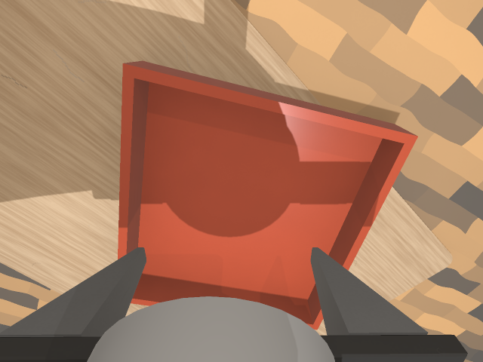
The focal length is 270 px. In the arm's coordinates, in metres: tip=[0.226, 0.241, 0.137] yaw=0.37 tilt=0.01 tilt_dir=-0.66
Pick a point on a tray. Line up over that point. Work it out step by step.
Tray: at (244, 188)
Going straight down, the gripper lands at: (233, 207)
Offset right in the picture ≈ 0.007 m
Offset up in the picture ≈ 0.012 m
Picture right, in the arm's axes = (cos(yaw), sin(yaw)) = (cos(0.37), sin(0.37)) = (0.932, 0.362)
Picture up, in the arm's axes = (-sin(yaw), cos(yaw)) = (-0.362, 0.932)
Move = offset right * picture right + offset up * picture up = 0.007 * (0.932, 0.362) + 0.012 * (-0.362, 0.932) = (0.002, 0.014) m
New position = tip + move = (0.226, 0.241) + (0.002, 0.014) = (0.228, 0.255) m
Distance to move = sqrt(0.002^2 + 0.014^2) = 0.014 m
Lined up to begin with (within 0.02 m)? 0.014 < 0.02, so yes
